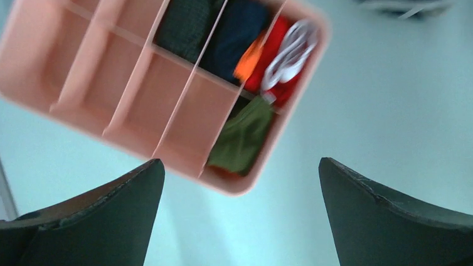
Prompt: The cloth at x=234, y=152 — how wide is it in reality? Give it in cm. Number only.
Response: 5.3

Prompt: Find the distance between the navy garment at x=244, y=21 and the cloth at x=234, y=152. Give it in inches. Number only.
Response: 6.1

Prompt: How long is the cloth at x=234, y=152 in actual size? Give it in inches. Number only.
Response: 4.0

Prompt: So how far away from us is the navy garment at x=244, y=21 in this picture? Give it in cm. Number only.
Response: 30.9

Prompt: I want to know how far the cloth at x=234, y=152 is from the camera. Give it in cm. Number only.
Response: 33.7

